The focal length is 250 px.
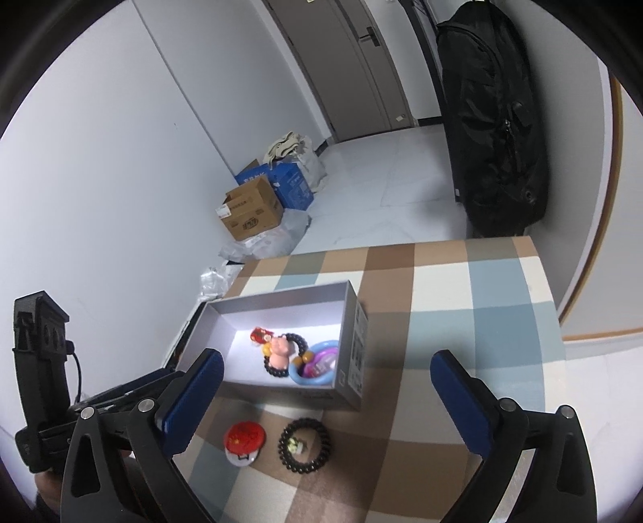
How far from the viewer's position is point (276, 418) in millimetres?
208

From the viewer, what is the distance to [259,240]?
1.112 meters

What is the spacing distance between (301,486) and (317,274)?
253 mm

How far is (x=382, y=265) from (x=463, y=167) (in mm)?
272

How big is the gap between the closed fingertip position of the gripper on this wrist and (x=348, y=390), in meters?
0.060

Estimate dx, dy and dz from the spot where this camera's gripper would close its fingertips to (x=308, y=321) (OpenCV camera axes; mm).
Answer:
(-23, 8, 134)

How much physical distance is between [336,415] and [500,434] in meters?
0.165

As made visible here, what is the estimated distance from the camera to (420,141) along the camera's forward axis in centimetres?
160.6

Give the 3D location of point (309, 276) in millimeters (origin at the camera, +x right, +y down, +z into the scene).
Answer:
(-25, -5, 336)

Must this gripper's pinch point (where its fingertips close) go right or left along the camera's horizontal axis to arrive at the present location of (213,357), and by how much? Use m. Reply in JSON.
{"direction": "left", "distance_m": 0.050}

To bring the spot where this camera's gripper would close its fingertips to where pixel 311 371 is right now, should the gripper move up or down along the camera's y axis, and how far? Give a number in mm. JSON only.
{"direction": "down", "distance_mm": 45}

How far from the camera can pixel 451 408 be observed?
7.8 centimetres

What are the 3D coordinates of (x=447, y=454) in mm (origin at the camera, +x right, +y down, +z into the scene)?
(87, 127, 132)

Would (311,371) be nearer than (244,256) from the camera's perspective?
Yes

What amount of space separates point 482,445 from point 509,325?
0.168 metres

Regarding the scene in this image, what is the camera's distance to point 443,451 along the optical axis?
135 mm

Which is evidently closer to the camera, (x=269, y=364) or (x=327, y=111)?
(x=269, y=364)

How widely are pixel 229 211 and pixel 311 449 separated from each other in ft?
3.655

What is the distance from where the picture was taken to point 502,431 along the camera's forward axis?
0.049 meters

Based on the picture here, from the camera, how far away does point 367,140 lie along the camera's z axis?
79.32 inches

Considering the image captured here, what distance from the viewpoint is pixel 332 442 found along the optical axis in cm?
17.4

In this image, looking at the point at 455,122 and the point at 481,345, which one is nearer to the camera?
the point at 481,345

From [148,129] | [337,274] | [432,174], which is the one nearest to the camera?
[337,274]

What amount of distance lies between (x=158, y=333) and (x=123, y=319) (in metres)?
0.180

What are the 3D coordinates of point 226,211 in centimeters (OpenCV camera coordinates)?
(-48.2, -32.4, 107.9)

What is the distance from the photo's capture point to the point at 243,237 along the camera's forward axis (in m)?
1.181

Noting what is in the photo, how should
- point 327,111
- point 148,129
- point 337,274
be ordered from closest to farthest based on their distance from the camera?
point 337,274
point 148,129
point 327,111
